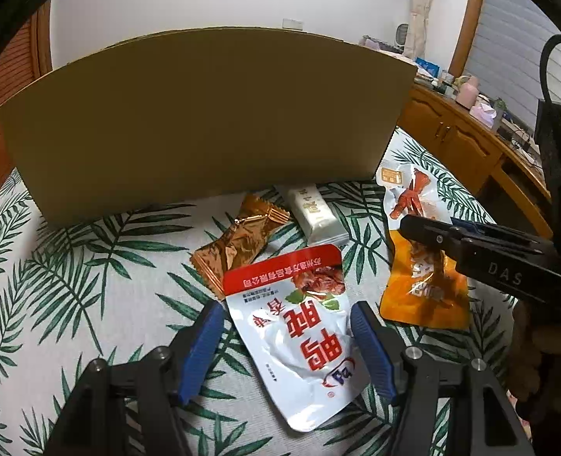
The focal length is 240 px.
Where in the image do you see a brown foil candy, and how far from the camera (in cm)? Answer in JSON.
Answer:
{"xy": [243, 241], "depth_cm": 13.9}

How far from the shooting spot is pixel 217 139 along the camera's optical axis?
0.472 feet

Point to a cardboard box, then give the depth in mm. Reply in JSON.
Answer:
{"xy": [212, 128], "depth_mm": 136}

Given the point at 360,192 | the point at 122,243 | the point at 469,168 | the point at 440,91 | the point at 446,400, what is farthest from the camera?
the point at 440,91

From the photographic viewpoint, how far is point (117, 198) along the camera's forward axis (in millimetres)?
148

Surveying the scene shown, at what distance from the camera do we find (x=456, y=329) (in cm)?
12.6

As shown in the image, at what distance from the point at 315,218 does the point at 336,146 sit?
6.4 cm

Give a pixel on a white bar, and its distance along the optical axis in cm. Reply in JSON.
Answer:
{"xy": [317, 214], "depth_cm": 16.2}

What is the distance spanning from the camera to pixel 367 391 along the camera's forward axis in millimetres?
99

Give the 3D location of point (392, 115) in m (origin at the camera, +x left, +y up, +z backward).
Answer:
(-0.091, 0.094, -0.166)

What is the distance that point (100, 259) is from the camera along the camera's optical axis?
0.430ft

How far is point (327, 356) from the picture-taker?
0.104m

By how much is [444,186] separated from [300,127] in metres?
0.220

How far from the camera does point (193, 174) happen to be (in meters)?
0.159

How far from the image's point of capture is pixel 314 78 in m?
0.127

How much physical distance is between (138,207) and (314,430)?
0.616ft

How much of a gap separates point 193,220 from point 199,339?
3.91 inches

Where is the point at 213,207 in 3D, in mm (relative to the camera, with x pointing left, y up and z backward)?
(50, 15, -174)

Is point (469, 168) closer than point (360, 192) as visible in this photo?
No

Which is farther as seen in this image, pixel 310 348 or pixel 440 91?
pixel 440 91
